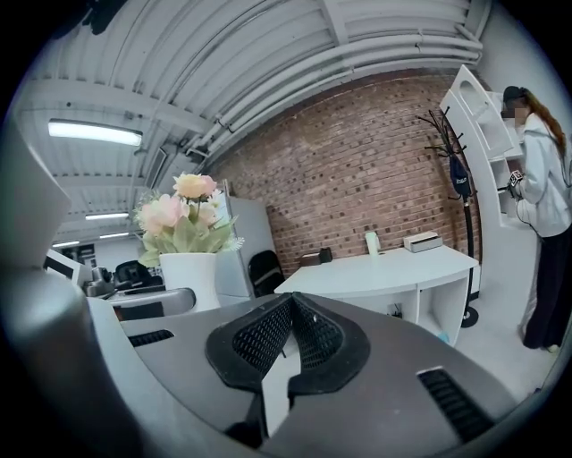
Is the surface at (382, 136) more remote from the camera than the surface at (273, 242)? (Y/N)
N

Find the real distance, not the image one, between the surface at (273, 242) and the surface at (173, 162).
roughly 81.3 inches

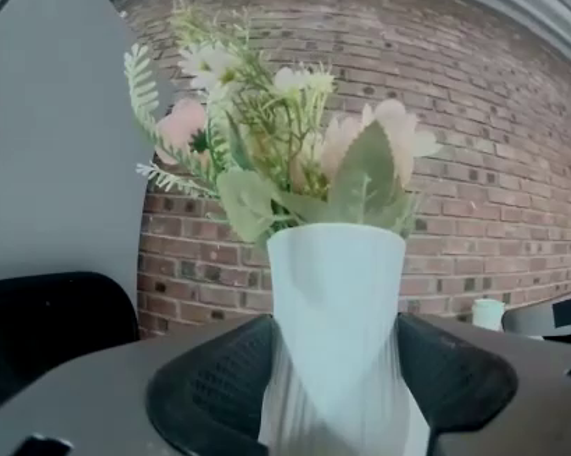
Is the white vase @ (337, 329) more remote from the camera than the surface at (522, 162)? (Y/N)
N

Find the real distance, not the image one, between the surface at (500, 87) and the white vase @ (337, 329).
roughly 44.2 inches

